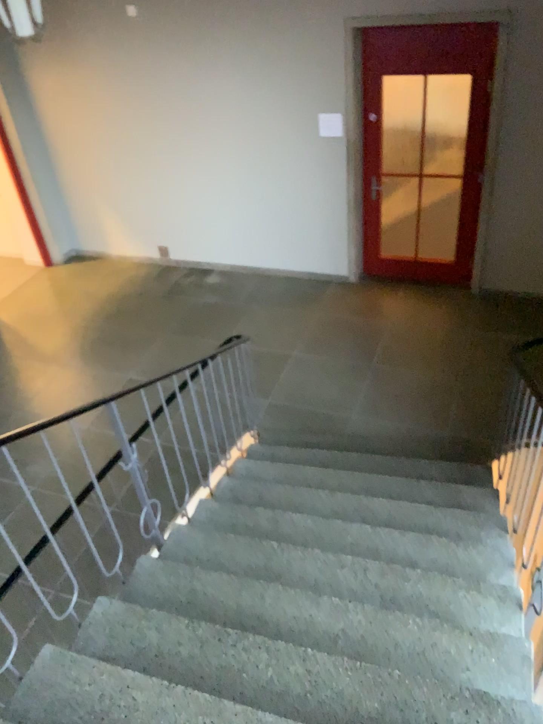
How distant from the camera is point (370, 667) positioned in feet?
6.88

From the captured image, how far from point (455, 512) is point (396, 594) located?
2.83ft

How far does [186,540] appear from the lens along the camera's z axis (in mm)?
2936

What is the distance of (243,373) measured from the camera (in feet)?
14.3

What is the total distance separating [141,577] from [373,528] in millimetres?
1193

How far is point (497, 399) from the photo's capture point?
4492 mm

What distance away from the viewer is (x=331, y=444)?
4.38 m

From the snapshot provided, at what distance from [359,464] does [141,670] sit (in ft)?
7.18

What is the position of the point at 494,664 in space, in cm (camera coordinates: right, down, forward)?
(79, 110, 214)

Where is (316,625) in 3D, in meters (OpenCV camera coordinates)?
(0.18, 1.04, 2.32)

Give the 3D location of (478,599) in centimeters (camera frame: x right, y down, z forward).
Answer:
(87, 102, 253)

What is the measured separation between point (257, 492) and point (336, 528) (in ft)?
2.03

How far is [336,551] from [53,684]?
4.53ft

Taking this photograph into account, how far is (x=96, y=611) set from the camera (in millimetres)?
2283

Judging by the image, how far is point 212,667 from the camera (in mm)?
2086

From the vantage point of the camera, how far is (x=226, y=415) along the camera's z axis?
4156 millimetres

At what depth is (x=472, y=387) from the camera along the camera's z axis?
4.85 m
